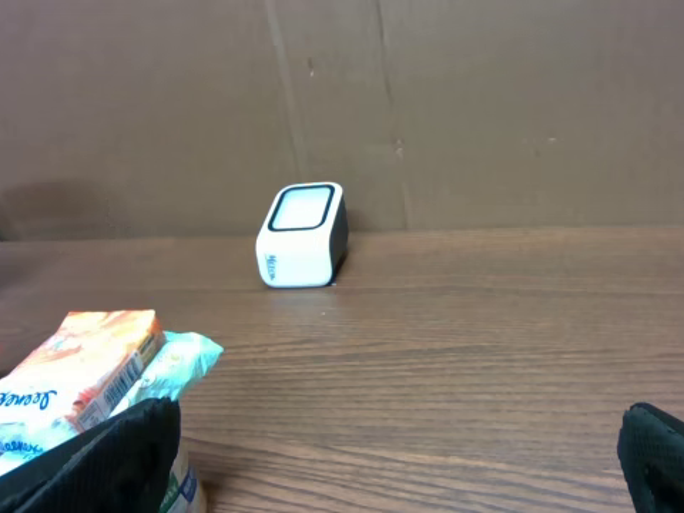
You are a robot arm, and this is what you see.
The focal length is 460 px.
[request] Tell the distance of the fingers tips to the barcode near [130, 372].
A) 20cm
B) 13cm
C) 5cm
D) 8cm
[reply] A
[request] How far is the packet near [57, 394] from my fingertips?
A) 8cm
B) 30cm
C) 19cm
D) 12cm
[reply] C
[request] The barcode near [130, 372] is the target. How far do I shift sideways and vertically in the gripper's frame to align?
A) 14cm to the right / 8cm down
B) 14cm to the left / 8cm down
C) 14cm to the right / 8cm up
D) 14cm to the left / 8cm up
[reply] B
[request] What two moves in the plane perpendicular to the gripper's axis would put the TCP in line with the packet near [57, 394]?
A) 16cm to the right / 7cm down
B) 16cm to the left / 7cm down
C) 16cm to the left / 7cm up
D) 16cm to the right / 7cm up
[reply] B
